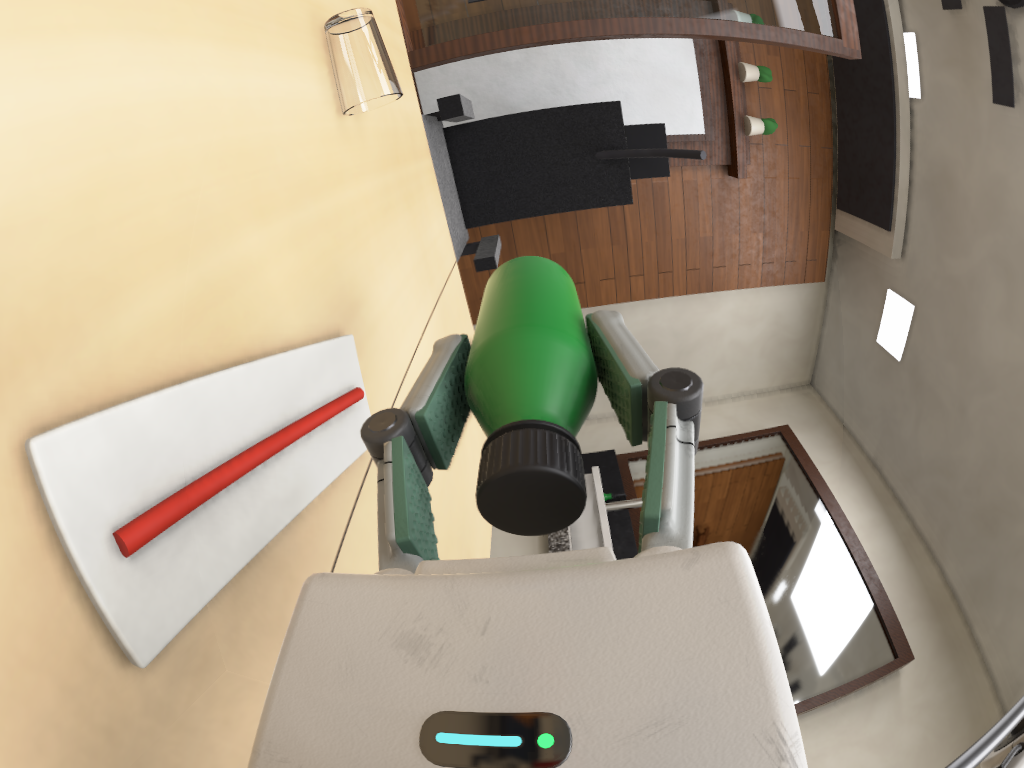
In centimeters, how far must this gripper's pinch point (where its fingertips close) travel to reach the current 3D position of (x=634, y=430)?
5.0

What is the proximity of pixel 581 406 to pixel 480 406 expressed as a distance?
0.031 metres

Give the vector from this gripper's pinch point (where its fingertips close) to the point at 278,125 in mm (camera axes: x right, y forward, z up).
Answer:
(-136, 20, 135)

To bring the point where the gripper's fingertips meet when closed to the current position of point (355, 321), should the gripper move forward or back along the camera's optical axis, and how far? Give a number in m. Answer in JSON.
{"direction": "forward", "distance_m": 0.108}

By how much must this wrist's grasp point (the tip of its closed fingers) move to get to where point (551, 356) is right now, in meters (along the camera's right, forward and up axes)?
(0.005, -0.032, 0.000)

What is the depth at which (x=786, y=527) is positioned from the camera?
1851 mm

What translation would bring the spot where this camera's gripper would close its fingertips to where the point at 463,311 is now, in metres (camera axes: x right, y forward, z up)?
(-0.078, 0.455, 0.099)

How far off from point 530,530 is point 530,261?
0.401 ft

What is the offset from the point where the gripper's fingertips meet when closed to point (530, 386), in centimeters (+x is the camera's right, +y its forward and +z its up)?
(-0.2, -3.9, -0.9)

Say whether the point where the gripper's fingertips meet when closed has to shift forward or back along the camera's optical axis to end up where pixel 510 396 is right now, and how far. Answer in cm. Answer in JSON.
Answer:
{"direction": "back", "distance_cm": 3.9}

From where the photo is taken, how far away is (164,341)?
0.361ft

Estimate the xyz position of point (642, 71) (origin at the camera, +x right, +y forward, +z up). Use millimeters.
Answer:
(651, 1639, 1558)

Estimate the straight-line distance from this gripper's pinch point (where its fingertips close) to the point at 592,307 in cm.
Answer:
256.0

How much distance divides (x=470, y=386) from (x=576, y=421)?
0.118ft

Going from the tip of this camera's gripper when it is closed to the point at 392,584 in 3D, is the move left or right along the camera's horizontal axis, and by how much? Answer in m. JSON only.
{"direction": "left", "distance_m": 0.026}

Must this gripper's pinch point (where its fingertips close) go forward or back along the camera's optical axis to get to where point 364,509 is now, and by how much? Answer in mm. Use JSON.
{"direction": "forward", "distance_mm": 82}

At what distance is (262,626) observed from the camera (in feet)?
0.427

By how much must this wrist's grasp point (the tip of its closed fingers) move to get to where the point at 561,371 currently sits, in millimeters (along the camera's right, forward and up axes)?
(7, -34, -4)

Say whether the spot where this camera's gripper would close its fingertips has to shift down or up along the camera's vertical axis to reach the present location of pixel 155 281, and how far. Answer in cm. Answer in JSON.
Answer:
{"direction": "up", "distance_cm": 2.7}

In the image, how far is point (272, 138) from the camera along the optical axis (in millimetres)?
174
